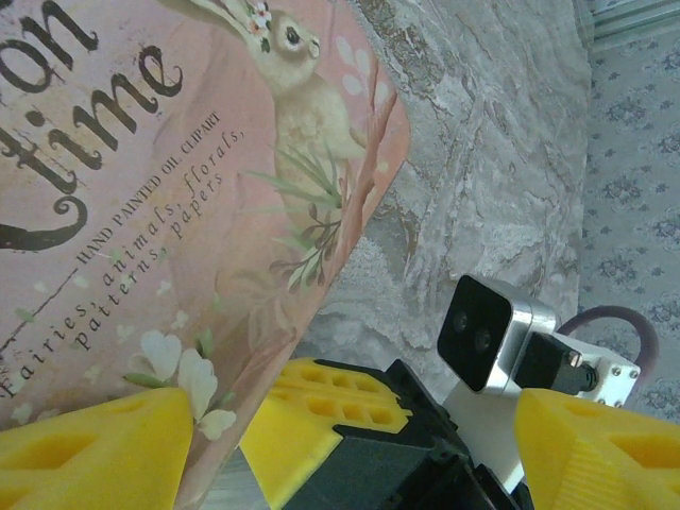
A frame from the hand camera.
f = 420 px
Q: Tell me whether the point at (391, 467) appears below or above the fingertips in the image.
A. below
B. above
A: A
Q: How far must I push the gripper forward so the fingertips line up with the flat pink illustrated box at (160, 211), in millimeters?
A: 19 mm
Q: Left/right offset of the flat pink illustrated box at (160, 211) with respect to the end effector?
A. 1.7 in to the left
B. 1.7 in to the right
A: A
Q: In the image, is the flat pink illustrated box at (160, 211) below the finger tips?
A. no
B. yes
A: A
